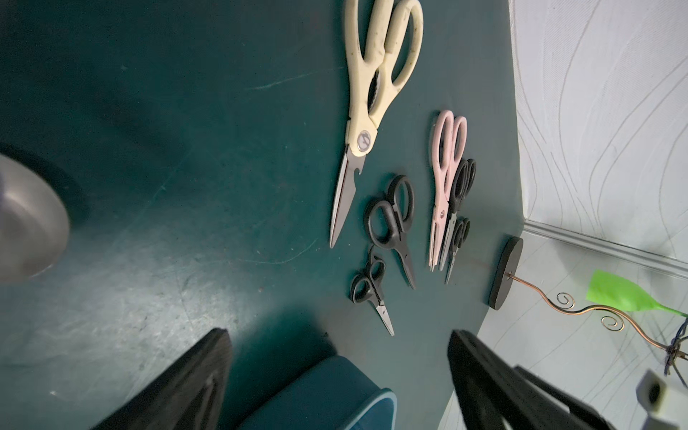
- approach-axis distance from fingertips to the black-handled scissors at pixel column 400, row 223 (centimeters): 15.7
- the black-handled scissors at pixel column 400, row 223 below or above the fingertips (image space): above
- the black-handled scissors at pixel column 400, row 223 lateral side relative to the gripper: right
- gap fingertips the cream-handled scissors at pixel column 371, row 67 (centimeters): 16.7
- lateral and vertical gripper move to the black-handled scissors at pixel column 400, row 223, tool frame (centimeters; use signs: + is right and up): (6.2, -3.8)
